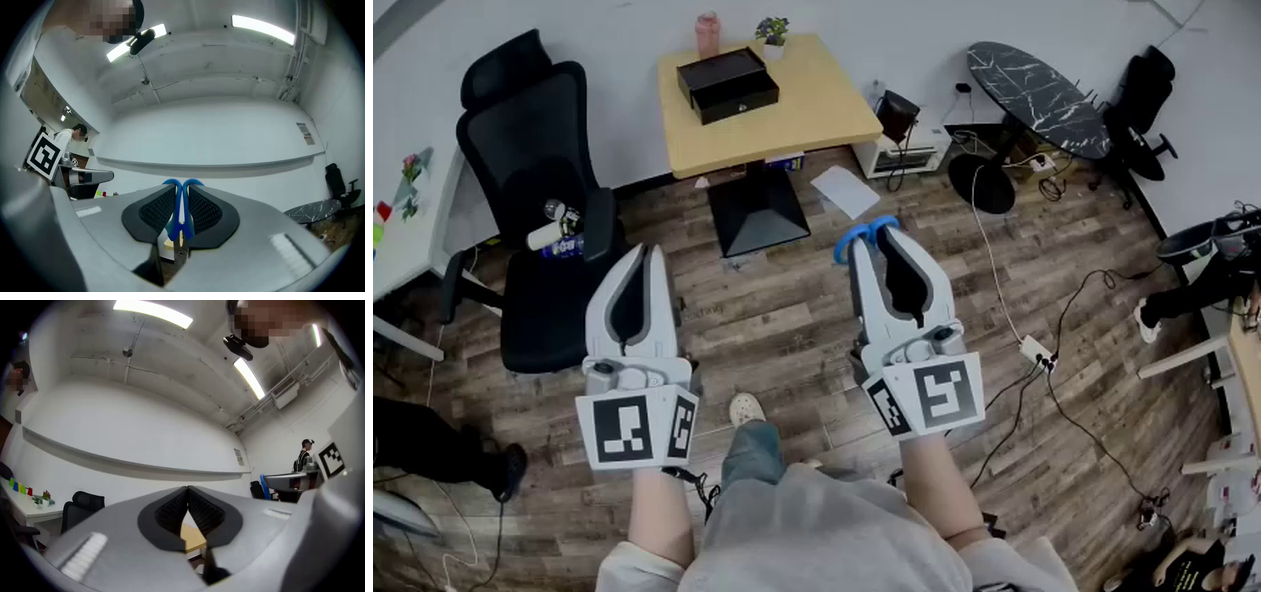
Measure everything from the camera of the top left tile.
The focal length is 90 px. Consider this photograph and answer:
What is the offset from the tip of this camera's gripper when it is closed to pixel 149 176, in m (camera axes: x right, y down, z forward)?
(-0.532, 0.498, 1.183)

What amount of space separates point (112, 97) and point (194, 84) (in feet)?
8.34

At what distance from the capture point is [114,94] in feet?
6.70

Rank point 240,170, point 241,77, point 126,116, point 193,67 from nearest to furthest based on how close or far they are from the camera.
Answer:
point 240,170 → point 241,77 → point 193,67 → point 126,116

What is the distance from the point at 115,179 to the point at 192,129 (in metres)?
1.74

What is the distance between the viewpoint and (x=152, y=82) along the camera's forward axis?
172.6 centimetres

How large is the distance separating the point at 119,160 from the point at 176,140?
3.860 ft

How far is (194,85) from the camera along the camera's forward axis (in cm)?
164.2

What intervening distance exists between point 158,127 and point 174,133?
0.38m

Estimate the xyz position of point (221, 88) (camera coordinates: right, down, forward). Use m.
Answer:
(0.829, -1.189, 1.611)

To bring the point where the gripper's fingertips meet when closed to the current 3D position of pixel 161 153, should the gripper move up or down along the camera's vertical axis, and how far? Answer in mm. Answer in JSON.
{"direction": "down", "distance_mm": 101}

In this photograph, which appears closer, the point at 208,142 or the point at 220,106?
the point at 208,142

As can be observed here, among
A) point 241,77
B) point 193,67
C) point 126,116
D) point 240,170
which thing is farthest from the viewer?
point 126,116

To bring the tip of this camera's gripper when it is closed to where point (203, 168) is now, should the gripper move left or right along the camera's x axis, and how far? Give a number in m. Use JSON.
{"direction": "right", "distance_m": 0.307}

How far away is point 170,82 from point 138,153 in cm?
160.9

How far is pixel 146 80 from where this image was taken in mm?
1398

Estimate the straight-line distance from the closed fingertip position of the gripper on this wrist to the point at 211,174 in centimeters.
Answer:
116.6

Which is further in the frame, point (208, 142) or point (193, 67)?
point (193, 67)

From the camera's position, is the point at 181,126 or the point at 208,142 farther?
the point at 181,126

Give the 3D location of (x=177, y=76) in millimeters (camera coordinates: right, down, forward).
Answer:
(-122, -1502, 1665)

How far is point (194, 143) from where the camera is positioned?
1.25m

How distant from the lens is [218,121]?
1.38 m

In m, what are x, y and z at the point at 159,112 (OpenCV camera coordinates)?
(-0.533, -0.675, 1.849)

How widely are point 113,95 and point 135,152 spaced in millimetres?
2240

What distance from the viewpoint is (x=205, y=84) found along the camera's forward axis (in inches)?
62.50

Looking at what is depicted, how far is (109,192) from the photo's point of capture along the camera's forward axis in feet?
4.11

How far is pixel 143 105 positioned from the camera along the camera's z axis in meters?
2.17
